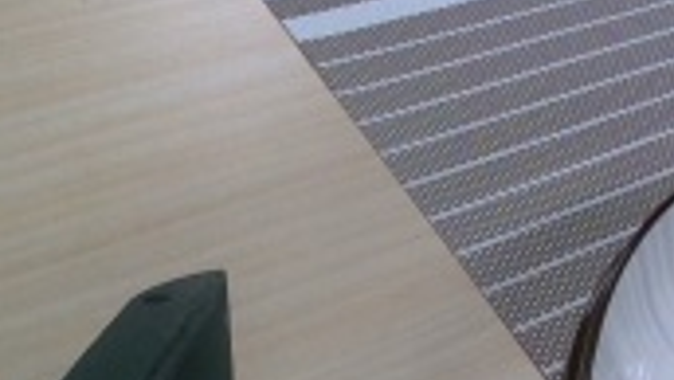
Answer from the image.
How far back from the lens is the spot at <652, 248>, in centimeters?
16.4 cm from the camera.

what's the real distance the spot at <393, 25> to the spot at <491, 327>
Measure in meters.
Roughly 0.113 m in a straight line.

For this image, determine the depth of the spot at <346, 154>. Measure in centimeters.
About 23.7 cm from the camera.

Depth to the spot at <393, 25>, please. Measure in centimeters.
I'd estimate 27.6 cm.

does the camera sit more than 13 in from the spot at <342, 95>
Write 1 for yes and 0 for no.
0

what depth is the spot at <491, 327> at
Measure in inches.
Somewhere near 8.0 in.

